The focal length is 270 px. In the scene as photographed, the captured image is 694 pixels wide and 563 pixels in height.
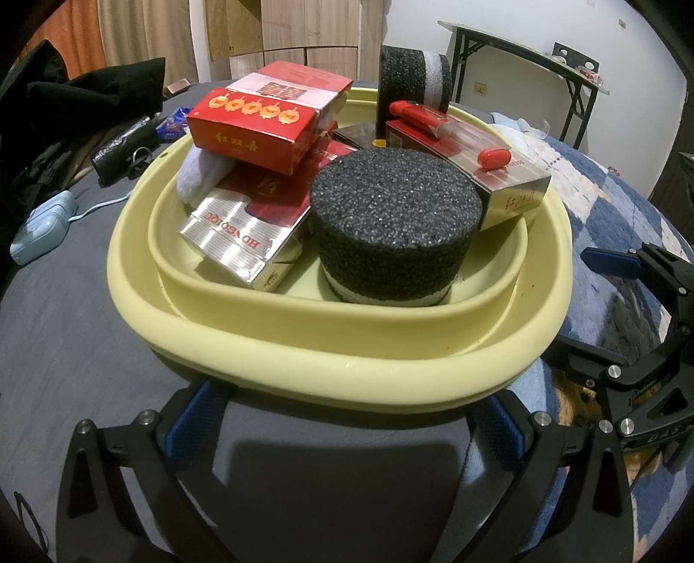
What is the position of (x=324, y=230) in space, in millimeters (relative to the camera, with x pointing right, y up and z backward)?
(-7, 18, -81)

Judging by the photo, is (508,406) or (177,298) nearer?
(508,406)

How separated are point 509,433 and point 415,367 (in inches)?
1.76

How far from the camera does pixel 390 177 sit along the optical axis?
0.292 feet

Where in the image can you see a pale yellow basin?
(338, 373)

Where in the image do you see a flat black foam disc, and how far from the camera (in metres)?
(395, 221), 0.078 metres

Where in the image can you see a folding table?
(506, 47)

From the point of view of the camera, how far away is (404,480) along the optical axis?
0.083m

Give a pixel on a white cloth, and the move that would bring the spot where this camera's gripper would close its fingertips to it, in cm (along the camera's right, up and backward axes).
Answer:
[200,178], offset (-7.5, 9.1, 1.8)

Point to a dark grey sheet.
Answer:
(65, 329)

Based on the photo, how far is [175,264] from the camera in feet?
0.395

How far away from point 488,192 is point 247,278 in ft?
0.342

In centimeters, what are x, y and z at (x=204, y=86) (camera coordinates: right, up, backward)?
(-28.5, 40.4, -35.6)

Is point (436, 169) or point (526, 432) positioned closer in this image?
point (526, 432)

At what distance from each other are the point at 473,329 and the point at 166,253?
14.9 cm

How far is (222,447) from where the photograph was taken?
3.50 inches

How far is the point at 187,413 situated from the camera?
7.1 cm

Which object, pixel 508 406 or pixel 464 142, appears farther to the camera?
pixel 464 142

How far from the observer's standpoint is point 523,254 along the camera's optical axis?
0.100 meters

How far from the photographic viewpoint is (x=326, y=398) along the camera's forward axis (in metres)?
0.070

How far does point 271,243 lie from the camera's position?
4.29 inches

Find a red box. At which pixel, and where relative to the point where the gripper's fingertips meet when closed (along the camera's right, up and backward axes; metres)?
(265,121), offset (-0.034, 0.105, 0.038)

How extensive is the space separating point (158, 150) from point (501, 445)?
371 mm
